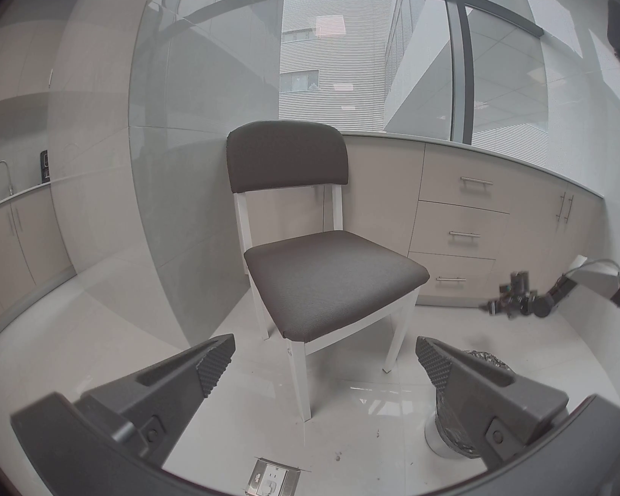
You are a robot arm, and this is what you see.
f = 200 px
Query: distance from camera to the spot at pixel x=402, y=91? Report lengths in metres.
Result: Depth: 0.947 metres.
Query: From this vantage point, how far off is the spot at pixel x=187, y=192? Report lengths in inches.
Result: Depth: 22.8 inches.
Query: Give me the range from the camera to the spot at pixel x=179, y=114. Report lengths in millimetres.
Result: Close to 466 millimetres.
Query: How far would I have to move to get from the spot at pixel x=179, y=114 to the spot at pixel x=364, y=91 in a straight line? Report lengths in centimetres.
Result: The distance is about 114.7 centimetres.
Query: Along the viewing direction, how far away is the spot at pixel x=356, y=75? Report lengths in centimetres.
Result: Looks like 100.6 centimetres.
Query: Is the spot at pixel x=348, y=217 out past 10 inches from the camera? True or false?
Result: true
